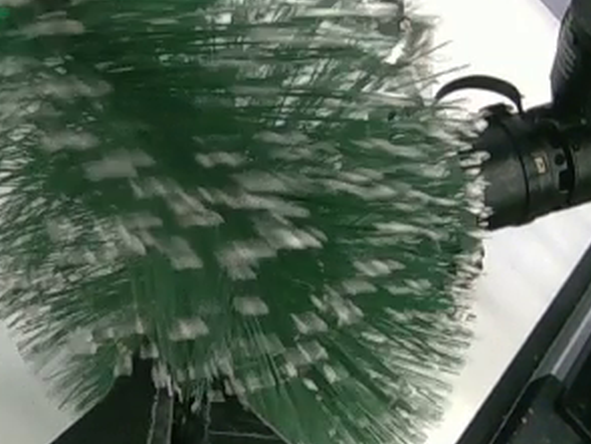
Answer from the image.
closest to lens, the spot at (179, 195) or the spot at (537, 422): spot at (179, 195)
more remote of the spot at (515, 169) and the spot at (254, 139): spot at (515, 169)
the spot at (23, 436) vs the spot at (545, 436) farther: spot at (545, 436)
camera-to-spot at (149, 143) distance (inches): 4
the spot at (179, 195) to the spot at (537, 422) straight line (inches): 19
